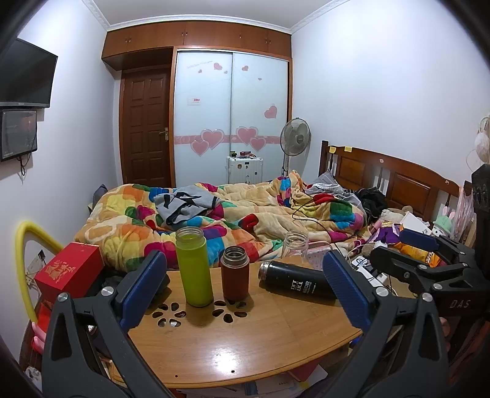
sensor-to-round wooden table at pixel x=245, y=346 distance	27cm
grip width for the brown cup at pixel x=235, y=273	6cm
